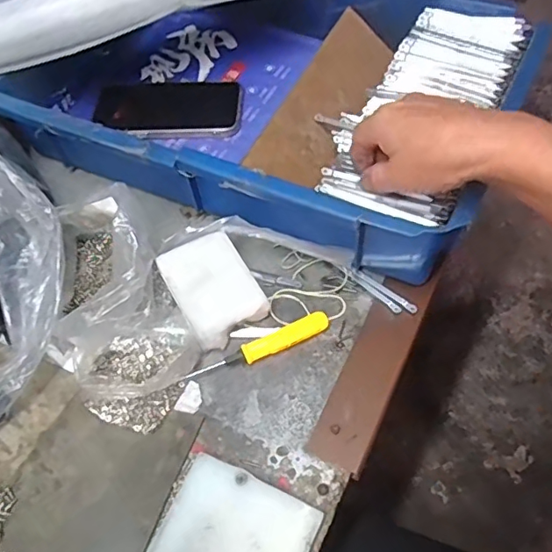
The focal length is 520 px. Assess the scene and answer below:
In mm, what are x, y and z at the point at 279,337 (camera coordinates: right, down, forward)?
(3, 47, 387)

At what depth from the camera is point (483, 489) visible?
0.91 meters

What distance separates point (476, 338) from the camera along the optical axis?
3.519ft

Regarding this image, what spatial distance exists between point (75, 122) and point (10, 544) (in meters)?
0.32

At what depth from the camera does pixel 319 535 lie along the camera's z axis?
317 mm

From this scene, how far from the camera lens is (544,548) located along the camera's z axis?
85.1 centimetres

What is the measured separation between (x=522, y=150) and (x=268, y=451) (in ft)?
0.80

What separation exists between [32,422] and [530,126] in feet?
1.24

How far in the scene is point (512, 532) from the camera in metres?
0.87

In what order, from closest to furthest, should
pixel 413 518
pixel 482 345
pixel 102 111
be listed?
pixel 102 111, pixel 413 518, pixel 482 345

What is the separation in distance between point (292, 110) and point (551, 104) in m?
1.25

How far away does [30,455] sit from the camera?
1.178 ft

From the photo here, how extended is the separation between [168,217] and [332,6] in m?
0.27

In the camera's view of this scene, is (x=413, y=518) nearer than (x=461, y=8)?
No

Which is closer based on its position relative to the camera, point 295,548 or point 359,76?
point 295,548

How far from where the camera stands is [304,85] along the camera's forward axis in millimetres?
482

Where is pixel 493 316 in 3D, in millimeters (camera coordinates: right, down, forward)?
(458, 88, 1099)

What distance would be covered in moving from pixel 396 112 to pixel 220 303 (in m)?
0.18

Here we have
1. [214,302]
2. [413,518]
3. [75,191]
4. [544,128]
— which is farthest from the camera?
[413,518]

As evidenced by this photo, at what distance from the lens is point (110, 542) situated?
32.2cm

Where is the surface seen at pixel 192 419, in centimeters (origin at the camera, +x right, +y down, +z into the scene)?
(-6.0, 10.4, 36.7)

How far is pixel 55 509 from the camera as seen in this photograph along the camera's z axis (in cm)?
33.7

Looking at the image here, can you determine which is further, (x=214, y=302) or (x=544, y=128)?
(x=214, y=302)
